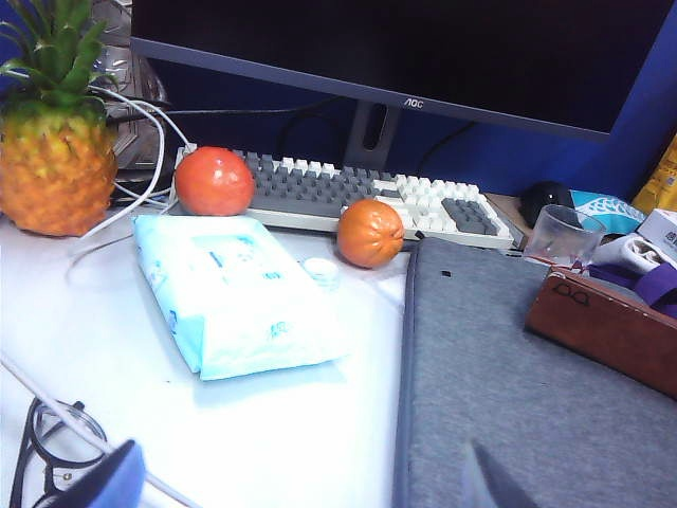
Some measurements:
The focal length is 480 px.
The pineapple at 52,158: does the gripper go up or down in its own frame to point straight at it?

Down

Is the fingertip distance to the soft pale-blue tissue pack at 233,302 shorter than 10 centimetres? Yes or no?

No

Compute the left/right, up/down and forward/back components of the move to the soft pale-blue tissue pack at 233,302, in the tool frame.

7.8 centimetres left, 12.5 centimetres down and 23.1 centimetres forward

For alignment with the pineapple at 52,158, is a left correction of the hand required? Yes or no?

Yes

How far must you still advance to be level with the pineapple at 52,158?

Approximately 33.1 centimetres

